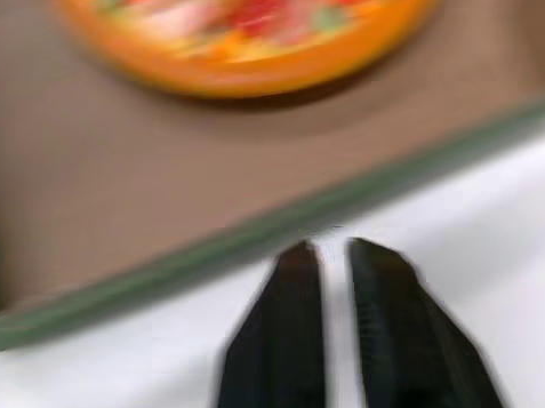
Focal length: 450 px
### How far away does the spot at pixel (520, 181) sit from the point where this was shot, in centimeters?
16.3 cm or so.

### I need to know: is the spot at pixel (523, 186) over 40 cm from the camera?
nope

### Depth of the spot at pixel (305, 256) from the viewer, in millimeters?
Estimated at 87 mm.

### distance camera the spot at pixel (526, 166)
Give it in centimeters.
Maybe 16.5 cm.

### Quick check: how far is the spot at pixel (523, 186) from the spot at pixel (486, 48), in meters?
It comes to 0.062 m.

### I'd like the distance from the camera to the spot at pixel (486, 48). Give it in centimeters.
The spot at pixel (486, 48) sits about 18.3 cm away.

